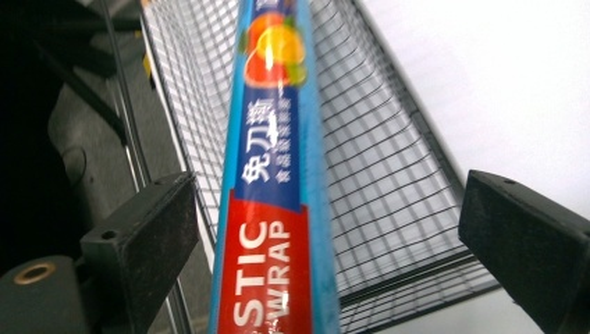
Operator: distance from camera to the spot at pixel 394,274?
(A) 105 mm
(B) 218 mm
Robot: B
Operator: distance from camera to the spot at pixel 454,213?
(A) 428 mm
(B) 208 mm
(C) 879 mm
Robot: B
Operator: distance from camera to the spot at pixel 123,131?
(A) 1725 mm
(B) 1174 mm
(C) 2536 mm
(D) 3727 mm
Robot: B
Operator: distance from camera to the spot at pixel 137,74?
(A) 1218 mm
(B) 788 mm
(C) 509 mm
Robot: A
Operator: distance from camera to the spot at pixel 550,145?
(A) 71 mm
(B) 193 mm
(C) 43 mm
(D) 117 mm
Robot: B
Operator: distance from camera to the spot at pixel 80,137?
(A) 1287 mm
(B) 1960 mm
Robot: A
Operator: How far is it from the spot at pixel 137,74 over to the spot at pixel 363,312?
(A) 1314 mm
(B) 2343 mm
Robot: A
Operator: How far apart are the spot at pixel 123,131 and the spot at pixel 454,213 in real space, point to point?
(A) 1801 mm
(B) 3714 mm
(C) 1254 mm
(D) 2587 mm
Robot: C
